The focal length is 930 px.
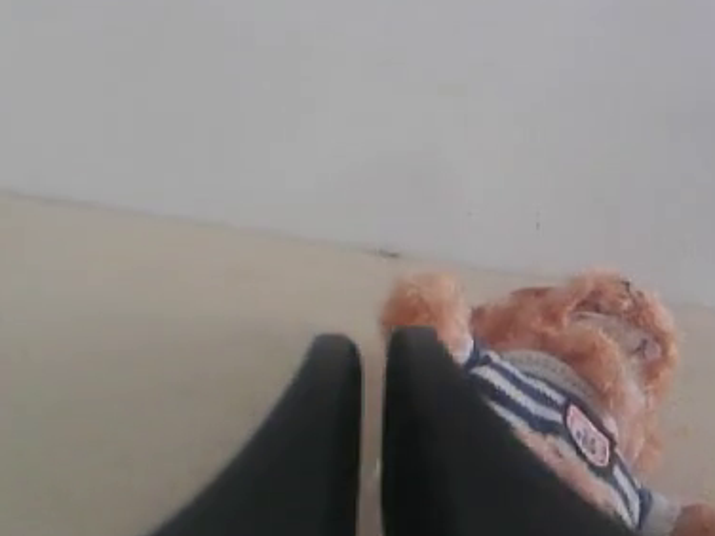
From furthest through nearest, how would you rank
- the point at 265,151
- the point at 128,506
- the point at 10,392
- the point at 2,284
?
the point at 265,151 > the point at 2,284 > the point at 10,392 > the point at 128,506

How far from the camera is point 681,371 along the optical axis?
0.626 meters

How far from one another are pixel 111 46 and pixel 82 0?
0.116ft

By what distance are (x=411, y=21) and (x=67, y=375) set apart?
31.6 centimetres

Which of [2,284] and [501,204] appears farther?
[501,204]

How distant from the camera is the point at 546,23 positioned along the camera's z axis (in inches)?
24.49

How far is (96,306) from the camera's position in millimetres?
602

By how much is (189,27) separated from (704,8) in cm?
34.9

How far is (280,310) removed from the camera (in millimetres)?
630

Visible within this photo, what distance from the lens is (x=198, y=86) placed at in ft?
2.165

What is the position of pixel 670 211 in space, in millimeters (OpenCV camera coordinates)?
(230, -41, 685)

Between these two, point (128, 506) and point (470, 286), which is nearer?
point (128, 506)

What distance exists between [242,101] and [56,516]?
1.052ft

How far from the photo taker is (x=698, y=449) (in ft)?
1.830

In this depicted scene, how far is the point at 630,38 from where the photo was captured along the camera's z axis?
0.623 meters

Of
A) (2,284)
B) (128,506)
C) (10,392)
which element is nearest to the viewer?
(128,506)

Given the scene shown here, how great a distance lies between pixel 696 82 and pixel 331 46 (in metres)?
0.253

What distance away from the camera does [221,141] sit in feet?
2.231

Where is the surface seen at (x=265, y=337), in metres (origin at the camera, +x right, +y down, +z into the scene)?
(-0.059, 0.044, 0.601)

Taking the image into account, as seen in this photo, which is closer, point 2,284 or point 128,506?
point 128,506

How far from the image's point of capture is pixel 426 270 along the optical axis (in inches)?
27.98

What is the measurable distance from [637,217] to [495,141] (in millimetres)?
123

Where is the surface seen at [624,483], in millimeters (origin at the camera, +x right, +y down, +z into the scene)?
(121, 97, 433)
